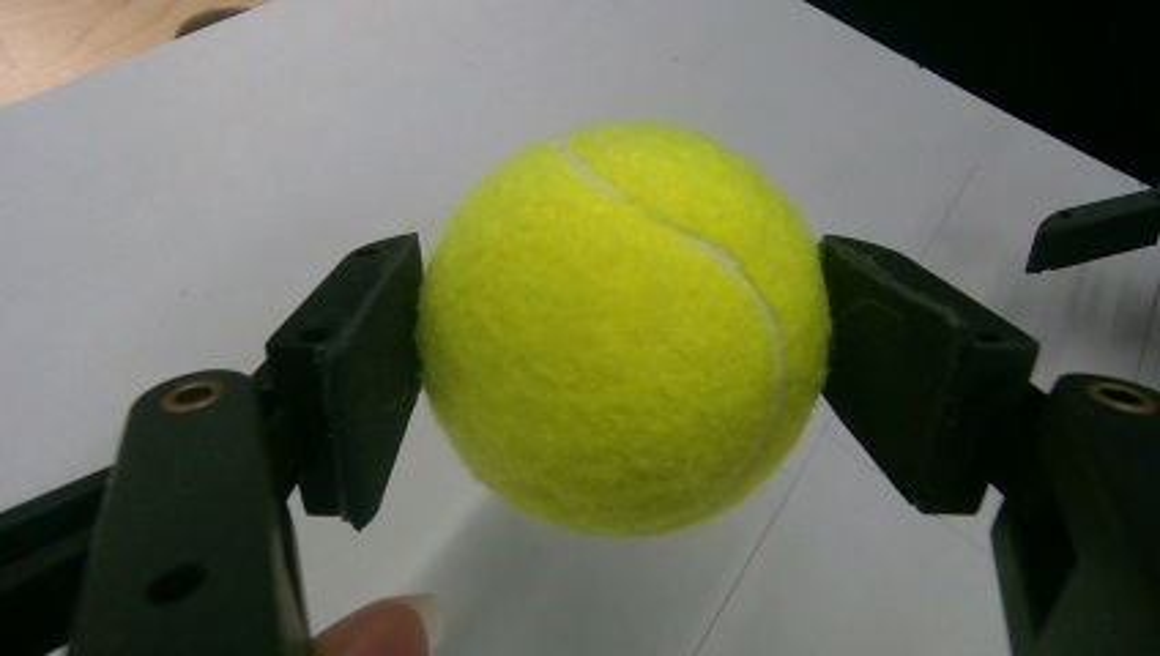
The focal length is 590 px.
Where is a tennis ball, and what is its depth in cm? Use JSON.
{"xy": [625, 312], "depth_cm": 8.1}
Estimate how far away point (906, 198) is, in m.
0.273
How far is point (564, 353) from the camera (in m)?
0.083
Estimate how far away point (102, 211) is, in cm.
20.0
